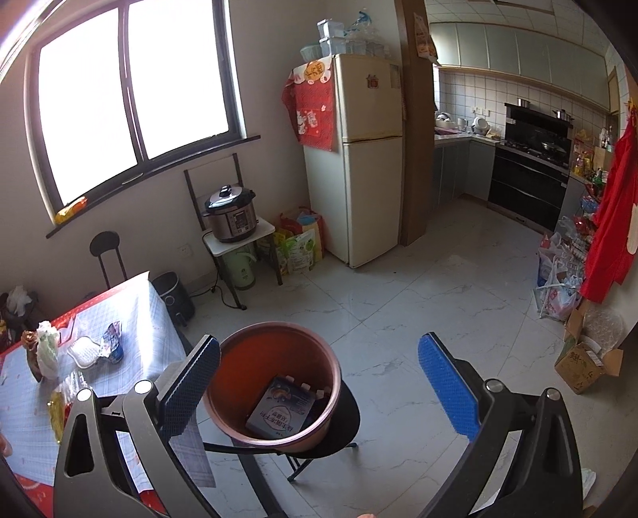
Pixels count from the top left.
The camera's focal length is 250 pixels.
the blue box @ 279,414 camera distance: 0.470 m
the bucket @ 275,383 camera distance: 0.529 m
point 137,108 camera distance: 0.967 m
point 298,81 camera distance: 1.212 m
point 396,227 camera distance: 1.733 m
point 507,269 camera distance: 1.501 m
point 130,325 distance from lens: 0.463 m
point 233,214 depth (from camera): 1.208 m
